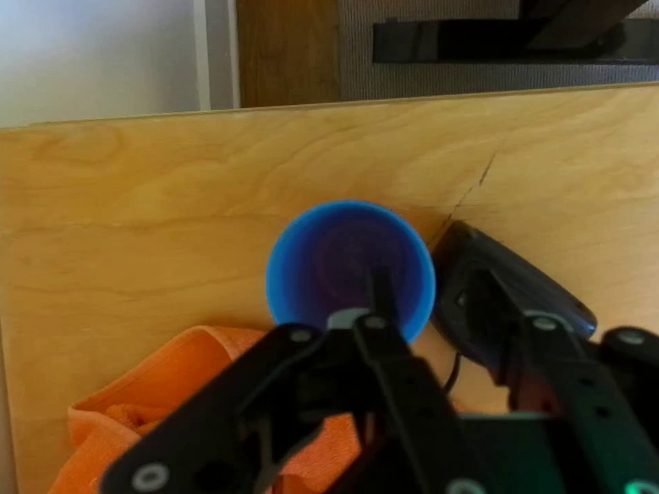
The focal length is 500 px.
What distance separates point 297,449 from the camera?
116 millimetres

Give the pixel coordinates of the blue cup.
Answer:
[340, 254]

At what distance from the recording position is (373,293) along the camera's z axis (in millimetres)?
147

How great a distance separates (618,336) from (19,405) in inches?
15.21

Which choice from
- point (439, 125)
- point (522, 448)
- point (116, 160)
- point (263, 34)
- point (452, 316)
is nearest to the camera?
point (522, 448)

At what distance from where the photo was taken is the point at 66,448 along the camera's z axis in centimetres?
35.9

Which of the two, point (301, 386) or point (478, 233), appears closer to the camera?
point (301, 386)

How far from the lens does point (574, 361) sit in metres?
0.103

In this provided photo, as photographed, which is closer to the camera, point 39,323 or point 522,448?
point 522,448

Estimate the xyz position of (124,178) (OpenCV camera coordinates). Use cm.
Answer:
(-13.6, -4.6, 33.8)

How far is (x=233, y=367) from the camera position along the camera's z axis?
0.107 metres

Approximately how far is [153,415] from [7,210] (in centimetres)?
17.3

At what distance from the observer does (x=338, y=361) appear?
4.69 inches

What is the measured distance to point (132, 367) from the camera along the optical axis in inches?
13.71

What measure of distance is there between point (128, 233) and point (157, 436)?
277mm

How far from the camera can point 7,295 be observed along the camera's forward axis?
35.3cm

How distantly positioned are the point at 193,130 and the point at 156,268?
95 mm

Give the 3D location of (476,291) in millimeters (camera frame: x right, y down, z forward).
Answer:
(46, 14, 157)
